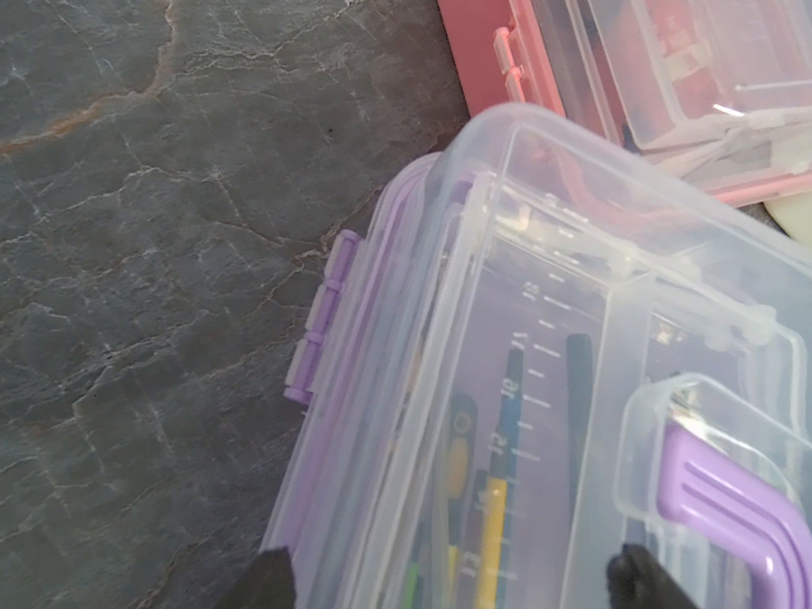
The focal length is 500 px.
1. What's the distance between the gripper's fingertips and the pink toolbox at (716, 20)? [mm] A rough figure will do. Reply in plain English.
Distance from the fingertips to the pink toolbox at (716, 20): 182 mm.
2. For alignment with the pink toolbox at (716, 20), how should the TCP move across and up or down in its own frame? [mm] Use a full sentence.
Move the gripper 94 mm to the right and 88 mm up.
